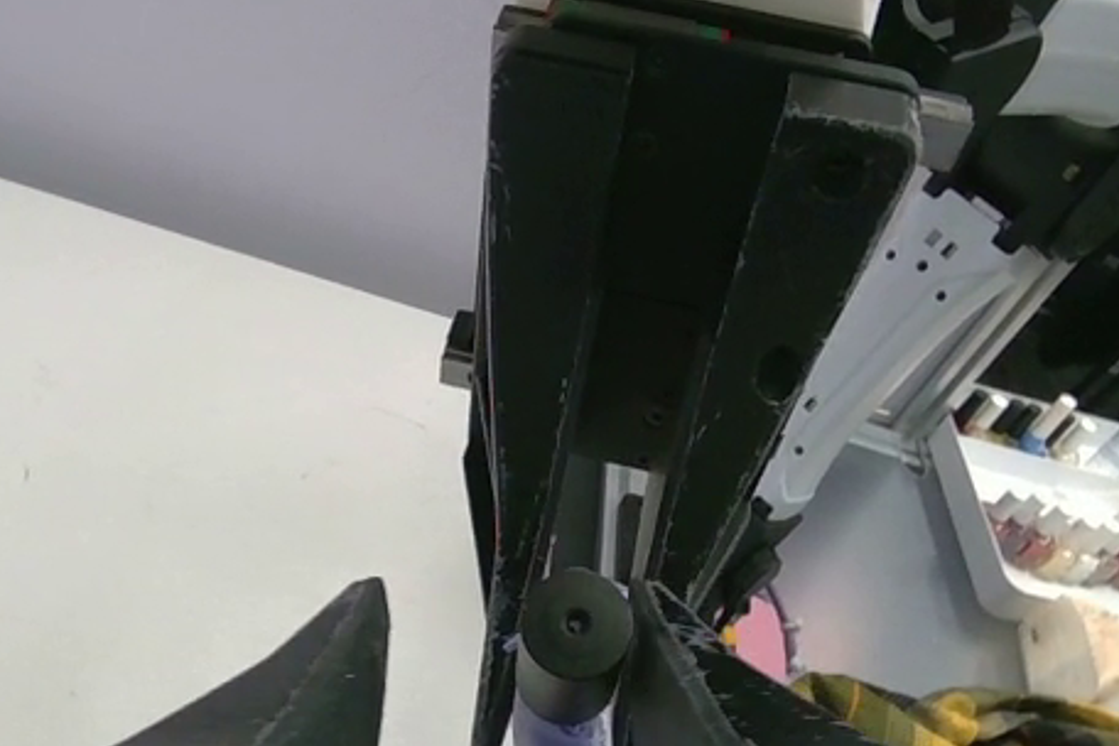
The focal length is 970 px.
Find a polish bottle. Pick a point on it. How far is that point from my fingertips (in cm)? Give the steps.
Where the fingertips would meet: pixel (504, 602), depth ≈ 14.9 cm
Polish bottle: pixel (577, 624), depth ≈ 13.0 cm
Forward = object depth - fingertip depth = 13.0 - 14.9 = -1.9 cm
Right of the fingertips ≈ 1.0 cm
Down from the fingertips ≈ 0.1 cm
Total distance = sqrt(forward^2 + right^2 + down^2) = sqrt((-1.9)^2 + 1.0^2 + 0.1^2) = 2.1 cm
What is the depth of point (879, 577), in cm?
77.0
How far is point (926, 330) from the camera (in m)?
0.50
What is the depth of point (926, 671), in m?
0.72
